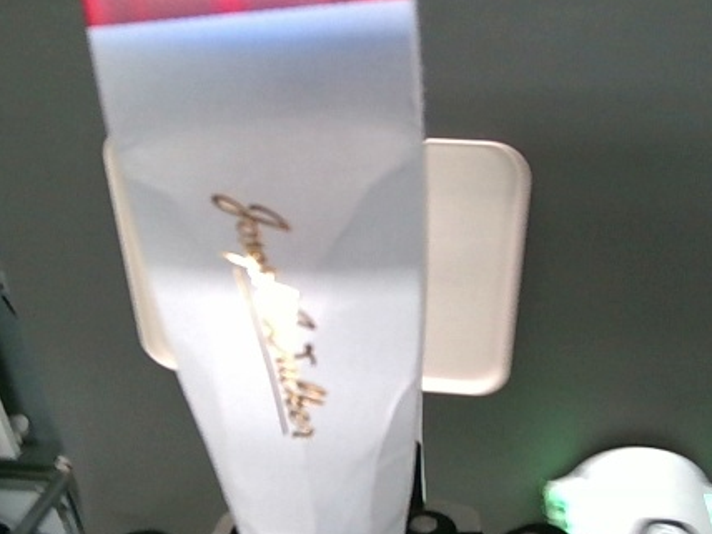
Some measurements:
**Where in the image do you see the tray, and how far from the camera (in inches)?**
(471, 267), 21.0 inches

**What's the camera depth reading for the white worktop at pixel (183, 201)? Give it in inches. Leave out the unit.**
not in frame

